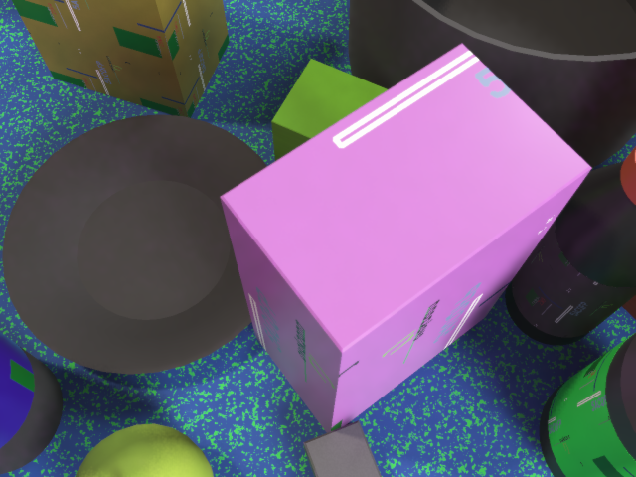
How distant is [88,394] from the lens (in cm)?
35.8

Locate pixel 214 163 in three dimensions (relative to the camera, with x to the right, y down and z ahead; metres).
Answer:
(-0.059, -0.042, 0.399)

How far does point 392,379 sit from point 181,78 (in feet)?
0.66

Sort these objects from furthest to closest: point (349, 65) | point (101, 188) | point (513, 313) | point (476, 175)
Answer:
point (349, 65) → point (101, 188) → point (513, 313) → point (476, 175)

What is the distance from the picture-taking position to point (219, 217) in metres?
0.40

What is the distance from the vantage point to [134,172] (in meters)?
0.40

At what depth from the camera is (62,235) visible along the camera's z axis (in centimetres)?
38.5

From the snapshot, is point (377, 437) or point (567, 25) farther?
point (567, 25)

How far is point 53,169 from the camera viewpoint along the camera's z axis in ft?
1.27

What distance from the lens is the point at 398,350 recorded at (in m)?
0.27

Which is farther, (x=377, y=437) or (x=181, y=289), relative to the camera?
(x=181, y=289)

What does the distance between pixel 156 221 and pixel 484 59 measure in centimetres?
19.5

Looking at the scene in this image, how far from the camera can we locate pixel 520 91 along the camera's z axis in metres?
0.33

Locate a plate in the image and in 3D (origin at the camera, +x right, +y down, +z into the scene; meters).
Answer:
(131, 245), at (-0.102, 0.004, 0.387)

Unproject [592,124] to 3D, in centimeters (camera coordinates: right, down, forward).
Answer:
(13.8, -5.7, 35.5)

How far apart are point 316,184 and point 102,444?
15.9cm

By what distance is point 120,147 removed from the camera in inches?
15.76

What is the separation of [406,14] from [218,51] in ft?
0.49
